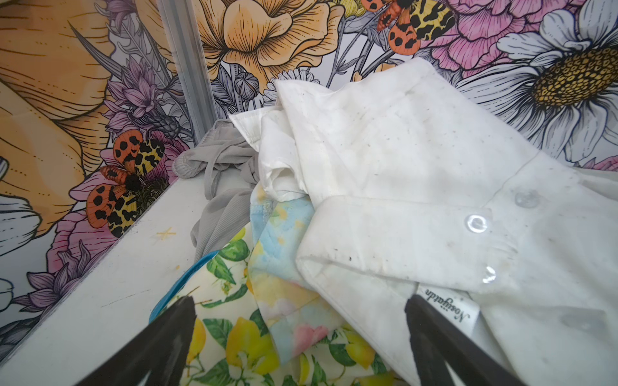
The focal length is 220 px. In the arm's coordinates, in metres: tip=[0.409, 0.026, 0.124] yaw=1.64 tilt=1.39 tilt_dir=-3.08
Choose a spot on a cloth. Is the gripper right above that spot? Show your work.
Cloth: pixel (410, 161)
Going straight down, the gripper lands at: (299, 356)
Offset right in the image: about 0.085 m
Offset up in the image: about 0.094 m
Image right, in the arm's axes = (cos(yaw), sin(yaw)) = (cos(1.64), sin(1.64)) = (-0.069, 0.998)
Image up, in the arm's axes = (-sin(yaw), cos(yaw)) = (-0.998, -0.069)
Move = offset right * image right + offset up * image up = 0.085 * (-0.069, 0.998) + 0.094 * (-0.998, -0.069) = (-0.100, 0.078) m
New position = tip + move = (0.409, 0.026) + (-0.100, 0.078) = (0.309, 0.104) m
Distance to move = sqrt((-0.100)^2 + 0.078^2) = 0.127 m
Lined up (within 0.02 m)? 0.127 >= 0.02, so no
